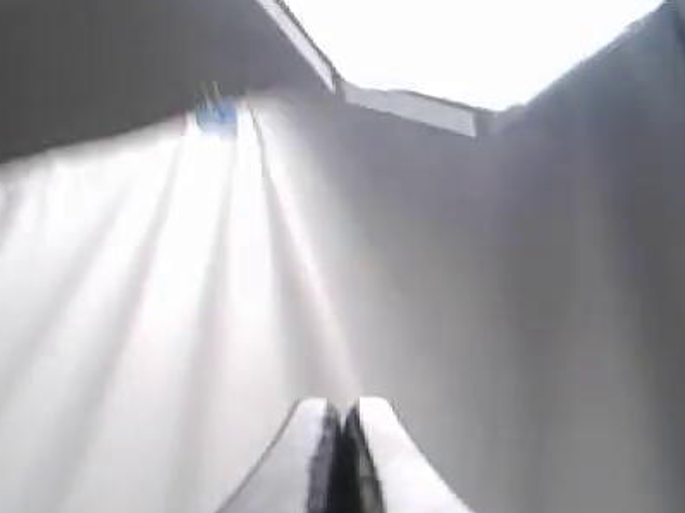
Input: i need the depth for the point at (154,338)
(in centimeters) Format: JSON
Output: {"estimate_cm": 65.8}
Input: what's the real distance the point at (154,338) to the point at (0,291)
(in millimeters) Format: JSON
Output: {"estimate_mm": 145}
